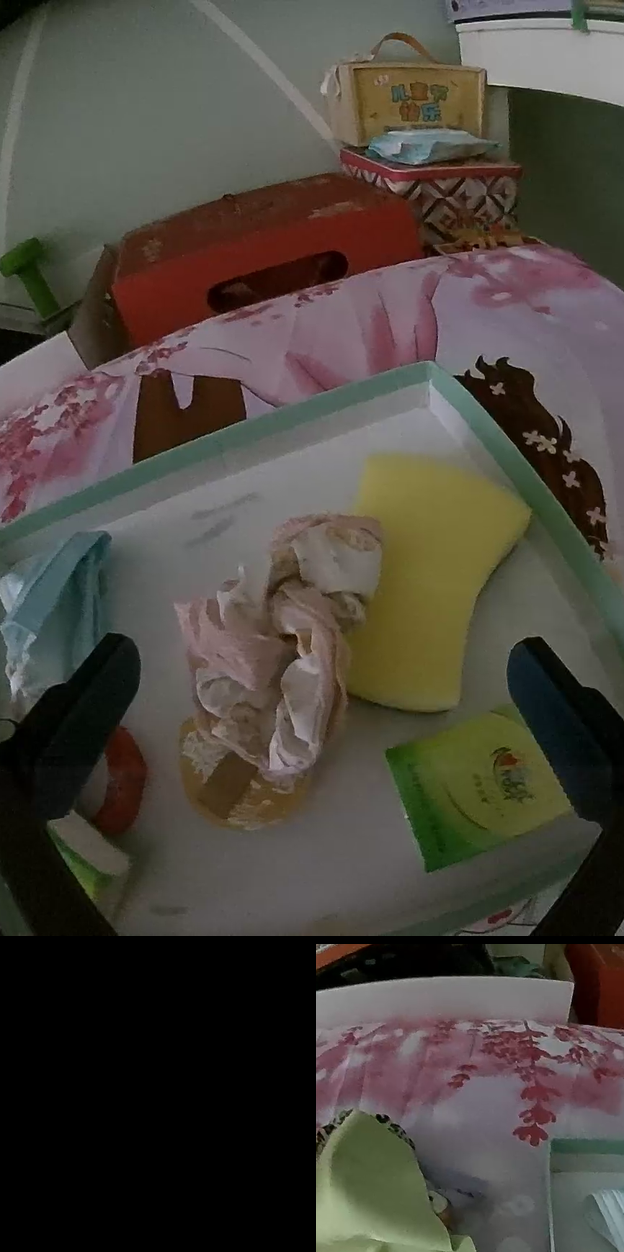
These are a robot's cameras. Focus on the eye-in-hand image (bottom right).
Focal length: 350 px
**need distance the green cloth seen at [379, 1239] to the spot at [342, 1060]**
The distance is about 21.2 centimetres.

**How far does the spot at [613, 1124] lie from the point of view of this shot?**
That's 24.0 centimetres.

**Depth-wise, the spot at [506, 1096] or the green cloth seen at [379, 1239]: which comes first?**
The green cloth seen at [379, 1239] is the nearer one.

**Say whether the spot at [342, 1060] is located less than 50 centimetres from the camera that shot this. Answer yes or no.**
yes

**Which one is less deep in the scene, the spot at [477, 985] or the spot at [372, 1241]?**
Going with the spot at [372, 1241].

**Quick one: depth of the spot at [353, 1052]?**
It's 32.0 centimetres away.

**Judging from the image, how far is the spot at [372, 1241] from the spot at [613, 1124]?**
Somewhere around 18.2 centimetres.

